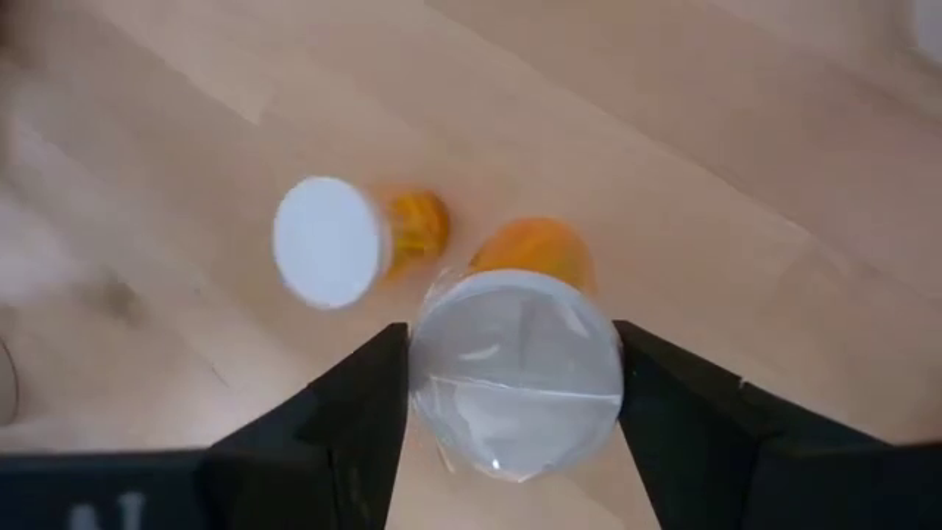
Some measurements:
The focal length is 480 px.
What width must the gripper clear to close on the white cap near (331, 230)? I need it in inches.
That'd be about 1.9 in.
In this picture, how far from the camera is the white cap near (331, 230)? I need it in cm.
It's roughly 16.8 cm from the lens.
